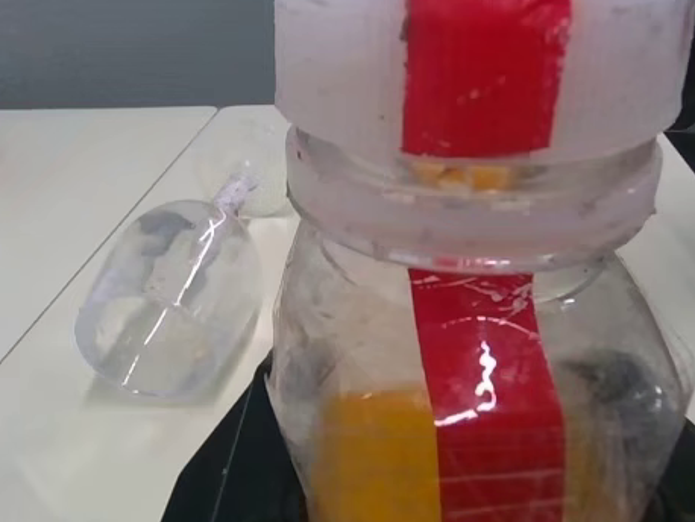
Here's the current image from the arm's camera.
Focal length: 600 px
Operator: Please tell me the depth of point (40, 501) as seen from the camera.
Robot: 9.1 in
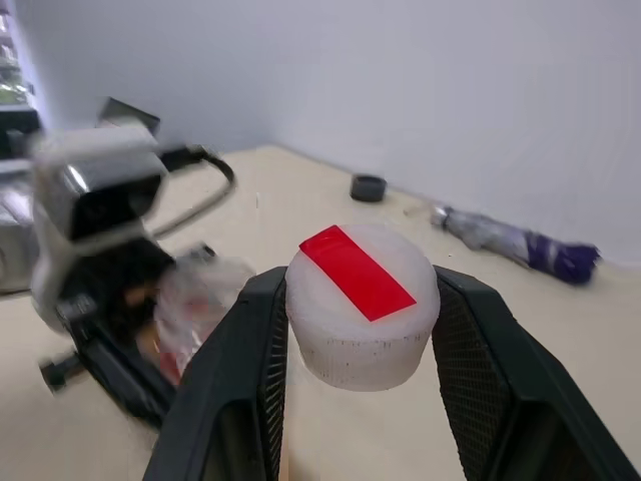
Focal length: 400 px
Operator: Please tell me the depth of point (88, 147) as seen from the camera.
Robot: 6.2 in
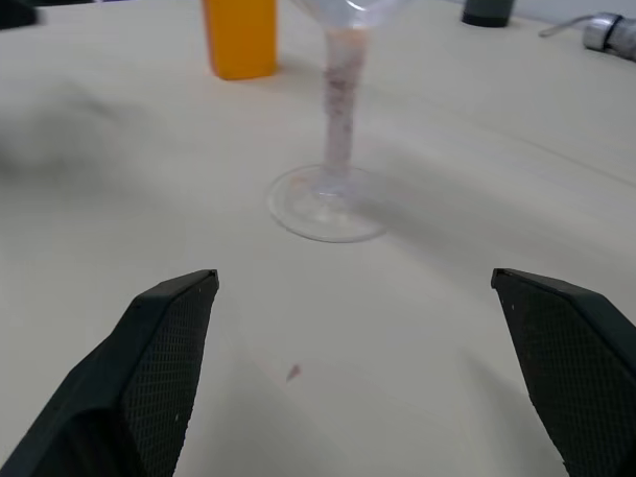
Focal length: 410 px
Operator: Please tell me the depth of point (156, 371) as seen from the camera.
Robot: 2.5 in
